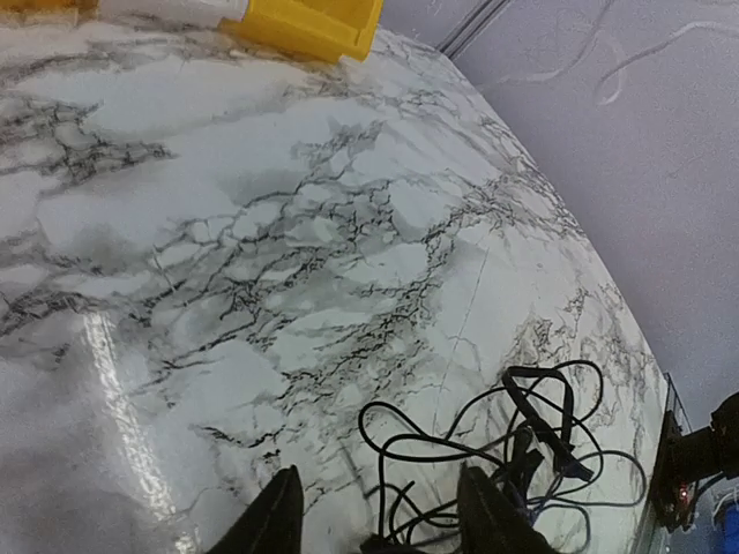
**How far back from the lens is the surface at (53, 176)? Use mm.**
126 millimeters

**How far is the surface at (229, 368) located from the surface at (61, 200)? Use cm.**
10.3 centimeters

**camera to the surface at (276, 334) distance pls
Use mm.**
159 millimeters

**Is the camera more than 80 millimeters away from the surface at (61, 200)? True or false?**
True

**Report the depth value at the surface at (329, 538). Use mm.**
125 millimeters

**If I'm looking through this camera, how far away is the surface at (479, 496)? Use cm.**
7.4 centimeters

